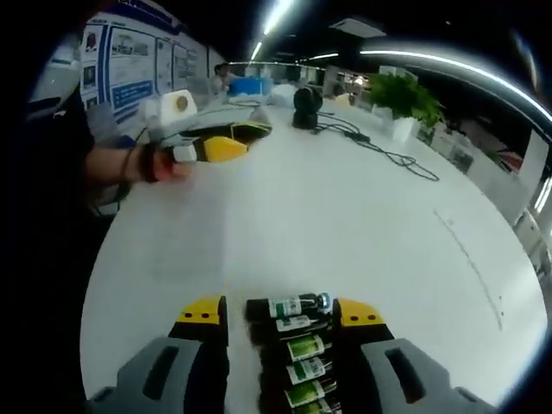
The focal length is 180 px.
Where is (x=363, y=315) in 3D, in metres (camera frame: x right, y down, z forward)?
(0.039, 0.052, 0.076)

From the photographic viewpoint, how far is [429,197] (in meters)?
0.320

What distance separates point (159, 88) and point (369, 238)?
10.605 feet

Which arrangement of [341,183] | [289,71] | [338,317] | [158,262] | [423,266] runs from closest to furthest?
1. [338,317]
2. [158,262]
3. [423,266]
4. [341,183]
5. [289,71]

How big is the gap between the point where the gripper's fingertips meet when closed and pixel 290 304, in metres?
0.019

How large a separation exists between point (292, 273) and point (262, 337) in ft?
0.231

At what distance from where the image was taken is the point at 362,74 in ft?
13.208

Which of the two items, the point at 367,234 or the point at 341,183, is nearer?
the point at 367,234

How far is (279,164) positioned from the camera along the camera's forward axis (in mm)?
339

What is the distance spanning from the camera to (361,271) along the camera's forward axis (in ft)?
0.590

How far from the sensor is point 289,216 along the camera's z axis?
0.768 feet

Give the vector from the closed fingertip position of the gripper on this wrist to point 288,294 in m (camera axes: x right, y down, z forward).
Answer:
(-0.008, 0.020, 0.029)

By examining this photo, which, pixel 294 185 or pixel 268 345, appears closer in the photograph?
pixel 268 345

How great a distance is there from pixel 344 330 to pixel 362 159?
420 millimetres

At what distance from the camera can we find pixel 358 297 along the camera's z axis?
0.157 metres

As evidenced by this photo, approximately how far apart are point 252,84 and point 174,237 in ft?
4.600

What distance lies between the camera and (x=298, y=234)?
214 millimetres

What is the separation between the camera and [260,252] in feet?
0.623

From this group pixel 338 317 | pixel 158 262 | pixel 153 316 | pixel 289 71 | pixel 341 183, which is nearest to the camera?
pixel 338 317

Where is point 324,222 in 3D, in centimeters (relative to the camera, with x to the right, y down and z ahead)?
(5.1, 1.2, 23.3)

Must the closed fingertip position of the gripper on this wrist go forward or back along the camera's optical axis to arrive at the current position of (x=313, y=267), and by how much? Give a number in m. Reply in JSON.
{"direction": "forward", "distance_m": 0.053}

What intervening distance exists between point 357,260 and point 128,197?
370 mm

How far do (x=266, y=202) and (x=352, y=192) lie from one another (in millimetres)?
147

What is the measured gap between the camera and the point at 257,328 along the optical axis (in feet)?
0.425

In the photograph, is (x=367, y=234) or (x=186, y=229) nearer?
(x=186, y=229)

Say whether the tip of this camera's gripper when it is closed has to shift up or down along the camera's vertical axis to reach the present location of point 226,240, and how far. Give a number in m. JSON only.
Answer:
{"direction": "up", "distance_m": 0.024}

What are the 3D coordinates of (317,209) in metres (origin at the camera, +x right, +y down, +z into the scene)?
(0.045, -0.005, 0.251)
